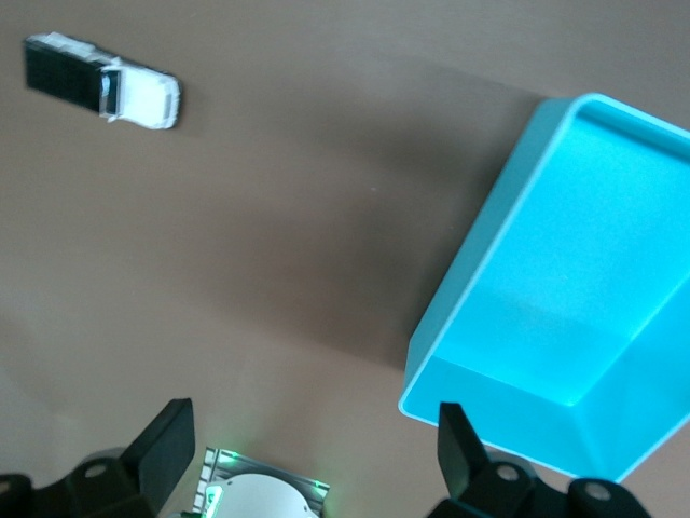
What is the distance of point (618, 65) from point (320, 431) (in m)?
0.54

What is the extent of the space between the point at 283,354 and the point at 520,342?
28.7 cm

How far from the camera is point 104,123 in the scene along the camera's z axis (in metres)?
0.43

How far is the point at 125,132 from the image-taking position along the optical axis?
17.04 inches

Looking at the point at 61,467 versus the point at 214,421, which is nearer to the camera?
the point at 214,421

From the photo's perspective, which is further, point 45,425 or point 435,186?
point 45,425

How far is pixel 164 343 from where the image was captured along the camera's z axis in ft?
1.81

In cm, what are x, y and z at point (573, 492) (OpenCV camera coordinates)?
(5.3, 5.4, 9.7)

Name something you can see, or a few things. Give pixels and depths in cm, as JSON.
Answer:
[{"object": "bin", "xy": [506, 271], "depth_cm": 44.1}, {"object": "jeep toy", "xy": [102, 81], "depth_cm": 36.5}]

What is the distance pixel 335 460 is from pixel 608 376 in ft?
1.25

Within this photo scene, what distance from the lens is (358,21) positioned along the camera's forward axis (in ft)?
1.18

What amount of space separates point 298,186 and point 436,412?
10.65 inches

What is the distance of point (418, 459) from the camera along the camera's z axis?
1.917ft

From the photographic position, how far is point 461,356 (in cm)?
49.5

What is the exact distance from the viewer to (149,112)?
39.1 cm

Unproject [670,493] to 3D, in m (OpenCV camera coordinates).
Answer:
(0.427, 0.308, 0.549)

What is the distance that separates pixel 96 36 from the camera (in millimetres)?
398

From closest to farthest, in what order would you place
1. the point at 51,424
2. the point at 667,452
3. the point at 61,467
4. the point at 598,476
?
the point at 598,476 → the point at 667,452 → the point at 51,424 → the point at 61,467
